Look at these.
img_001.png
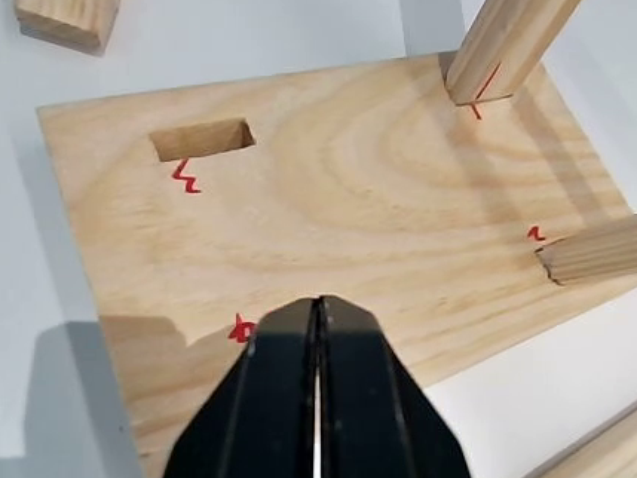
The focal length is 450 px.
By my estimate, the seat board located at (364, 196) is 0.179 metres from the camera.
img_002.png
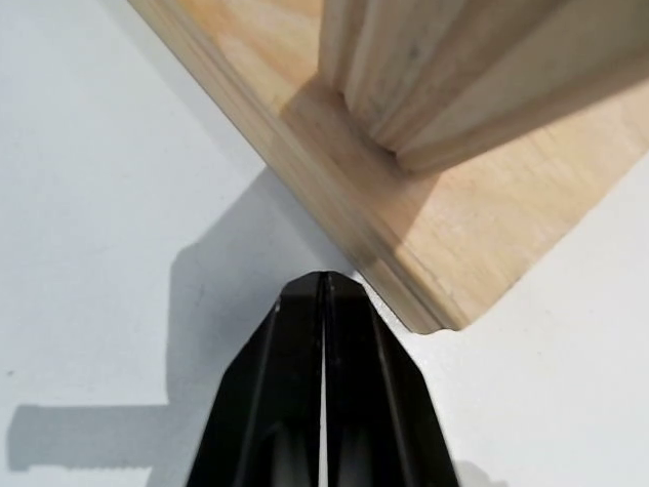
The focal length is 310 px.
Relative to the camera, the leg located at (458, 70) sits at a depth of 0.053 metres.
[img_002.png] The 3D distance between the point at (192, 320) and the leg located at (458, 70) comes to 0.090 metres.
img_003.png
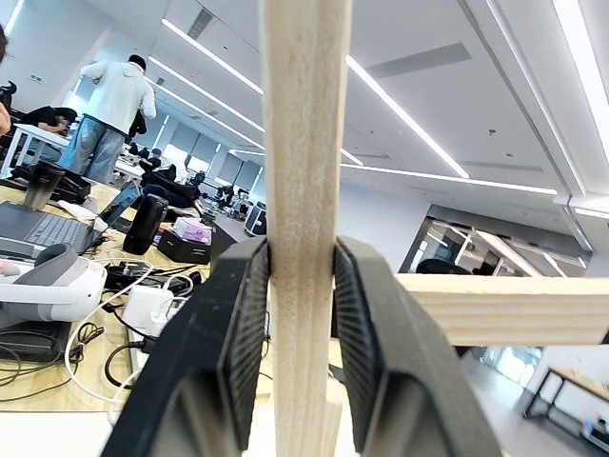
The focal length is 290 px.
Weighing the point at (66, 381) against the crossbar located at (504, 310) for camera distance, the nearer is the crossbar located at (504, 310).
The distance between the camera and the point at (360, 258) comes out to 0.078 metres.
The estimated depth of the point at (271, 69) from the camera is 0.076 metres.
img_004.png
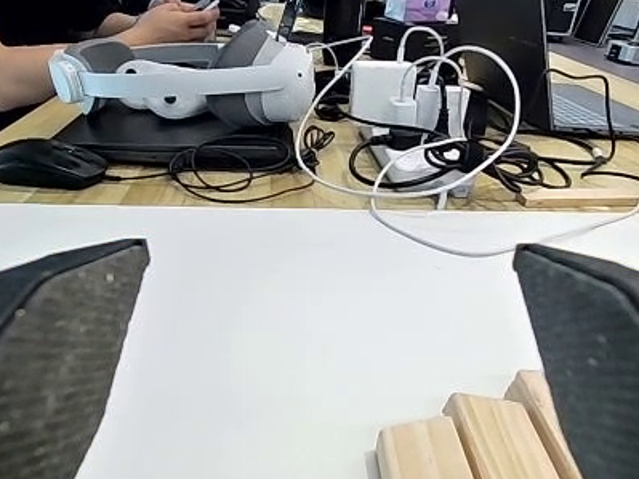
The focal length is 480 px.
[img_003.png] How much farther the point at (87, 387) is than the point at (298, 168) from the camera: 0.329 metres.
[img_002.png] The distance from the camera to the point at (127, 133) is 0.106 metres.
